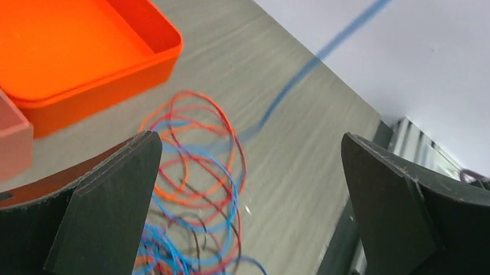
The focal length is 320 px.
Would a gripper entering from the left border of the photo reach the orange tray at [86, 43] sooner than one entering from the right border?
yes
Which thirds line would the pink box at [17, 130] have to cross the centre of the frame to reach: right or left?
right
